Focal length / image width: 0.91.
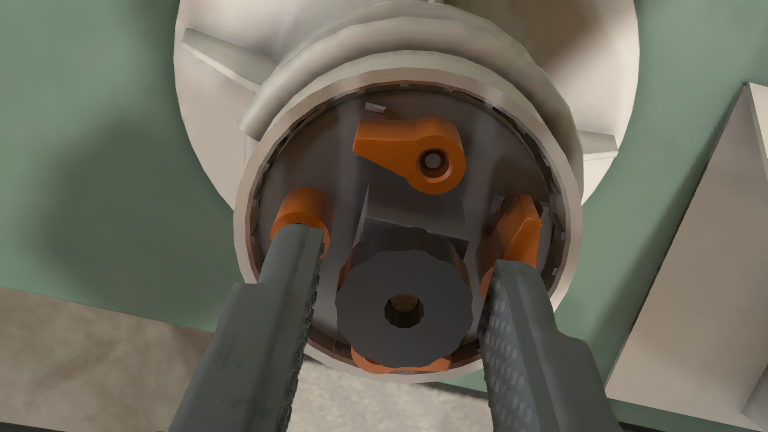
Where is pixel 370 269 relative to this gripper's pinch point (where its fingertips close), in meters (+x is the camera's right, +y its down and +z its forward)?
(-0.007, -0.004, -0.017)

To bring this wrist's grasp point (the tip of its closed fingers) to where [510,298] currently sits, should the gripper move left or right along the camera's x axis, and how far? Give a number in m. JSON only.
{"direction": "right", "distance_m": 0.021}

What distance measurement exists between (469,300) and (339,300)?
28 mm

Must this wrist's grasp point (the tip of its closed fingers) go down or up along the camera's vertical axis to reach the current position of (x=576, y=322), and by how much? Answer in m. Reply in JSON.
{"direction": "down", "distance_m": 0.045}

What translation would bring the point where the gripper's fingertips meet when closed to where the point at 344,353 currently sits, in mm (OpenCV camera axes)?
(-16, 24, 36)

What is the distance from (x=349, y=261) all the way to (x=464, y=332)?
2.9 centimetres

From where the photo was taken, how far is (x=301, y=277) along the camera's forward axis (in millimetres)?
137

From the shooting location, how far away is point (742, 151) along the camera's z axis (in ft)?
1.15

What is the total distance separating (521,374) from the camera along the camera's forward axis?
0.12 metres

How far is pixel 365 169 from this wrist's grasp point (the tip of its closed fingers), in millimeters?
32

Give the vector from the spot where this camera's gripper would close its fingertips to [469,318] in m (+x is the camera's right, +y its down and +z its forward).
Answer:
(0.014, 0.007, -0.012)

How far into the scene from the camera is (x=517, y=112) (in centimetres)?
16.8

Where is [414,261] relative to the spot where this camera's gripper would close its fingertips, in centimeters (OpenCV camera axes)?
(0.2, -0.6, -1.8)

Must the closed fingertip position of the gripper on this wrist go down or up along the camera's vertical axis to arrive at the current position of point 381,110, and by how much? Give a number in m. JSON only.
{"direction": "up", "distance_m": 0.040}

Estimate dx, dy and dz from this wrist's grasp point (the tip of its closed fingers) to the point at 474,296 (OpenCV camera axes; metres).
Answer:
(0.020, 0.007, 0.030)

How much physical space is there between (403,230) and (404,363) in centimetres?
3.0

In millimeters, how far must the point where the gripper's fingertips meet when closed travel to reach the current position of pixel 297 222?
29

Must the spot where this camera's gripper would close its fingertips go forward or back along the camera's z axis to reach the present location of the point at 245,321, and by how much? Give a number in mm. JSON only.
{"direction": "back", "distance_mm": 44}

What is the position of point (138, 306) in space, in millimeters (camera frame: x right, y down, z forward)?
(-140, 52, 401)

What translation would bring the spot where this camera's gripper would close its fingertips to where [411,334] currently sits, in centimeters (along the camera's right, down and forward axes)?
(0.2, 1.1, -1.0)
